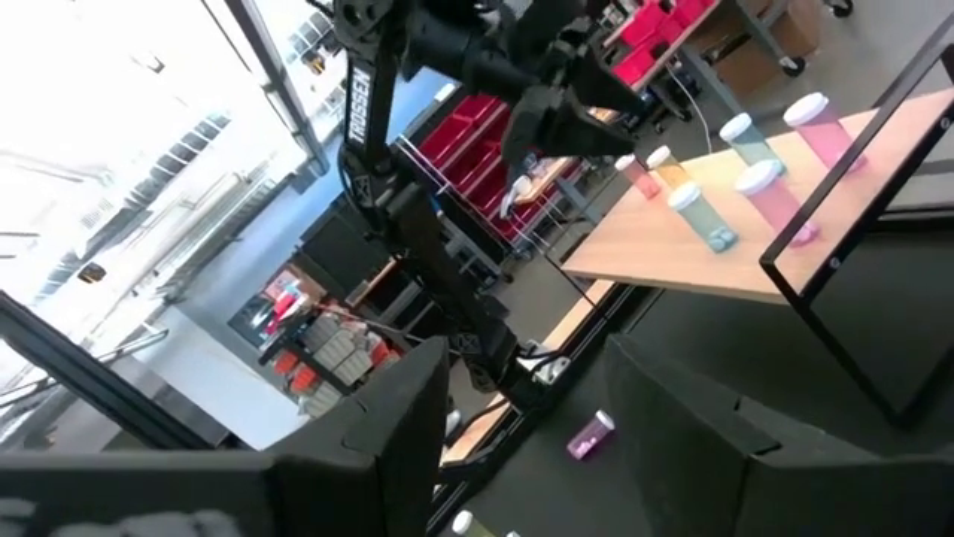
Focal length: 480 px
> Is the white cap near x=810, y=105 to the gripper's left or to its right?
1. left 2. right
2.
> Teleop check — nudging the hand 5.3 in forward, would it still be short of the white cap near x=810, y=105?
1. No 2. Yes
2.
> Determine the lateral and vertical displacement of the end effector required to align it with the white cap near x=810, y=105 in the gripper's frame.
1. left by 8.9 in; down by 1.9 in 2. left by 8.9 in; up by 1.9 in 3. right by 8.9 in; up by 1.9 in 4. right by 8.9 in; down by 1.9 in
3.
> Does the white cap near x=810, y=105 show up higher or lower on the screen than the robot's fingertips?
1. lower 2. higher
2.
